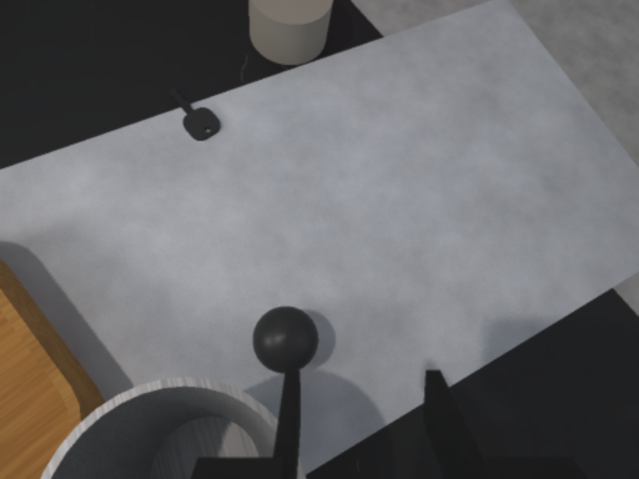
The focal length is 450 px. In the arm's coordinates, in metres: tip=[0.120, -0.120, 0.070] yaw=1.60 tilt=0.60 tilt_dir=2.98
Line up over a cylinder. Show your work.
Cylinder: pixel (290, 29)
Where the gripper would land if lowered straight down: (306, 396)
Error right in the picture: about -0.014 m
Error up in the picture: about 0.225 m
Picture right, in the arm's axes = (cos(yaw), sin(yaw)) = (cos(1.60), sin(1.60)) = (-0.029, 1.000)
Picture up, in the arm's axes = (-sin(yaw), cos(yaw)) = (-1.000, -0.029)
Move = error right * picture right + error up * picture up = -0.014 * (-0.029, 1.000) + 0.225 * (-1.000, -0.029) = (-0.225, -0.021) m
New position = tip + move = (0.120, -0.120) + (-0.225, -0.021) = (-0.105, -0.141) m
Distance to move = sqrt((-0.225)^2 + (-0.021)^2) = 0.226 m
Lined up before moving (within 0.02 m)? 0.226 >= 0.02, so no
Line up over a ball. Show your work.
Ball: pixel (285, 339)
Where the gripper would land if lowered straight down: (306, 396)
Error right in the picture: about -0.014 m
Error up in the picture: about 0.026 m
Picture right, in the arm's axes = (cos(yaw), sin(yaw)) = (cos(1.60), sin(1.60)) = (-0.029, 1.000)
Picture up, in the arm's axes = (-sin(yaw), cos(yaw)) = (-1.000, -0.029)
Move = error right * picture right + error up * picture up = -0.014 * (-0.029, 1.000) + 0.026 * (-1.000, -0.029) = (-0.026, -0.015) m
New position = tip + move = (0.120, -0.120) + (-0.026, -0.015) = (0.094, -0.135) m
Distance to move = sqrt((-0.026)^2 + (-0.015)^2) = 0.030 m
Lined up before moving (within 0.02 m)? 0.030 >= 0.02, so no
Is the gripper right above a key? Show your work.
Key: pixel (197, 119)
Where the gripper would land if lowered straight down: (306, 396)
Error right in the picture: about -0.072 m
Error up in the picture: about 0.172 m
Picture right, in the arm's axes = (cos(yaw), sin(yaw)) = (cos(1.60), sin(1.60)) = (-0.029, 1.000)
Picture up, in the arm's axes = (-sin(yaw), cos(yaw)) = (-1.000, -0.029)
Move = error right * picture right + error up * picture up = -0.072 * (-0.029, 1.000) + 0.172 * (-1.000, -0.029) = (-0.170, -0.077) m
New position = tip + move = (0.120, -0.120) + (-0.170, -0.077) = (-0.050, -0.197) m
Distance to move = sqrt((-0.170)^2 + (-0.077)^2) = 0.187 m
Lined up (within 0.02 m)? 0.187 >= 0.02, so no
